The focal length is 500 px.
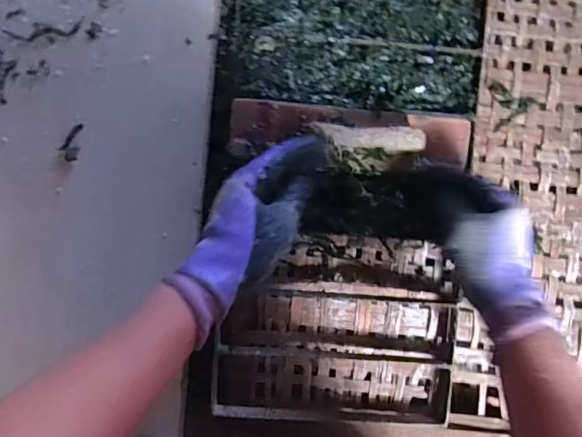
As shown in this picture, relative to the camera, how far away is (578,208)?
489mm

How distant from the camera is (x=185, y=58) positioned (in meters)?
0.462

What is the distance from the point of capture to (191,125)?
0.461 meters

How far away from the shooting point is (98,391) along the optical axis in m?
0.305

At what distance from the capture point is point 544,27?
0.489 metres

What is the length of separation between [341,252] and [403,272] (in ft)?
0.219

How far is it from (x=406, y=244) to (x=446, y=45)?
0.637 ft

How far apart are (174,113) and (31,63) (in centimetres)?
15.2

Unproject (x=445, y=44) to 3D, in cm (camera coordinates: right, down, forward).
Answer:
(14.5, -16.3, 47.0)

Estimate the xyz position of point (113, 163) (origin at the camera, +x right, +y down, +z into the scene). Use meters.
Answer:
(-0.166, -0.051, 0.475)

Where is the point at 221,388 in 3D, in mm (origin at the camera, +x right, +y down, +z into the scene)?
(-72, 177, 524)

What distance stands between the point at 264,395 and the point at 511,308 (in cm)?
26.4

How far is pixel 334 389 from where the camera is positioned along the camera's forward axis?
1.656 ft

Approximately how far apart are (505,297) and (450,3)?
0.931ft

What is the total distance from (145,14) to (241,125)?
0.457 ft

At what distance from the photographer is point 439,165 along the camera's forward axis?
0.455m

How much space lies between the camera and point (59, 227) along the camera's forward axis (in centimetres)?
48.4

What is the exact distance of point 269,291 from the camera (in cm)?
49.6
